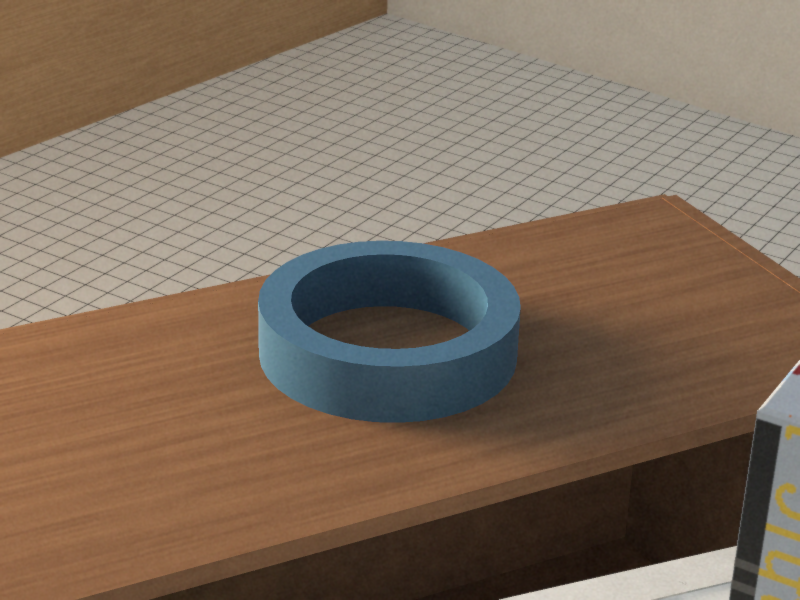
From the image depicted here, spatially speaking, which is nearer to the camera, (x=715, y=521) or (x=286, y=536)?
(x=286, y=536)

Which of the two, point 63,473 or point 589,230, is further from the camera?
point 589,230

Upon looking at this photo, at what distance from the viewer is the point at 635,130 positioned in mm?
3989

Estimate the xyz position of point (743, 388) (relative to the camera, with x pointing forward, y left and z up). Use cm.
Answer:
(65.5, -13.2, -3.4)

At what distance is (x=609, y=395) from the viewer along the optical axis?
64.8 centimetres

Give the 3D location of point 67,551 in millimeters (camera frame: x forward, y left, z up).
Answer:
(554, 108, -81)

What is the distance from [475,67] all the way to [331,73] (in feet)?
1.206

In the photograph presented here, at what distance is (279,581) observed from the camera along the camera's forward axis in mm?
801

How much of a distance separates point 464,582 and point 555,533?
54 millimetres

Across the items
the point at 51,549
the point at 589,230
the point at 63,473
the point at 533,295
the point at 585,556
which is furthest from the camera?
the point at 585,556

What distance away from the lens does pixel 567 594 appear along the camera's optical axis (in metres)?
0.372

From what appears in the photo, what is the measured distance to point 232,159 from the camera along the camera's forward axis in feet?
12.402

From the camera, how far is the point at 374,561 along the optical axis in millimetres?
823

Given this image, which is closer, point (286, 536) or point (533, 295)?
point (286, 536)

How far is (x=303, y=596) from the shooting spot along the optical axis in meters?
0.812

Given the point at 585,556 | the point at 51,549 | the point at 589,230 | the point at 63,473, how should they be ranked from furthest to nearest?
the point at 585,556
the point at 589,230
the point at 63,473
the point at 51,549

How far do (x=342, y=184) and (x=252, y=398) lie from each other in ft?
10.025

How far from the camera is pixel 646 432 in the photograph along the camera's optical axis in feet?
2.054

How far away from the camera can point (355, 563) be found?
81.8cm

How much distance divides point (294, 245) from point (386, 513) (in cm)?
285.5

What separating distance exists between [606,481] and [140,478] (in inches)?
13.53

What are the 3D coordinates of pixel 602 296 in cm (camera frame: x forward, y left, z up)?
(71.7, -8.5, 0.1)

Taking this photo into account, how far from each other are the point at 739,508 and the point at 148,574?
1.139 feet
